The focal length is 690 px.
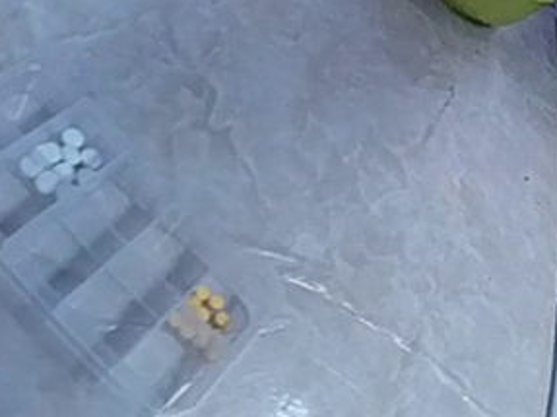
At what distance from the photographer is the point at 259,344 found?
24.7 centimetres

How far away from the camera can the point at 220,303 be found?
247mm

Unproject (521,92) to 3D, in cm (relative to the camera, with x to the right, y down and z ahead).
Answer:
(17.1, -7.7, 45.7)

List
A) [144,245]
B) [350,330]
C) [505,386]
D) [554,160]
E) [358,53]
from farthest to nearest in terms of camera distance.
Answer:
[554,160] → [358,53] → [505,386] → [350,330] → [144,245]

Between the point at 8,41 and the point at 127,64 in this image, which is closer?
the point at 8,41

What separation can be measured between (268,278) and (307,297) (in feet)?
0.058

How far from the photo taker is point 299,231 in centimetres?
28.5

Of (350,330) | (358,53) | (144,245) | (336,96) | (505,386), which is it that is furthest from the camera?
(358,53)

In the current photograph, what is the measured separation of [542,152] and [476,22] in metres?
0.114

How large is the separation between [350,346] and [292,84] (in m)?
0.133

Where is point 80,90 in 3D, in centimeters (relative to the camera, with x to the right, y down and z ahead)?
(-7.9, -4.7, 26.3)

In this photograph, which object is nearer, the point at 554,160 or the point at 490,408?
the point at 490,408

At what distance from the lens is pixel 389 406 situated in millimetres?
262

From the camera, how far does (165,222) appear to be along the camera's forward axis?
25.3 centimetres

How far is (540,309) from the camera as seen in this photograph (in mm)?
343

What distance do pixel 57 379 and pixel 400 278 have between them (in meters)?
0.159

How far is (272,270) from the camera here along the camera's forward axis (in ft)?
0.874

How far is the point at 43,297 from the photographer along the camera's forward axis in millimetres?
212

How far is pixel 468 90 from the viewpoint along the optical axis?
41.8 centimetres

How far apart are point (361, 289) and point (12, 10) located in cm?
18.9

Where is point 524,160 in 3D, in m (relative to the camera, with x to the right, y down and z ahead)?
(0.154, -0.027, 0.409)

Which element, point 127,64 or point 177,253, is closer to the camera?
point 177,253

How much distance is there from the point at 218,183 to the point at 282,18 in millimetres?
125
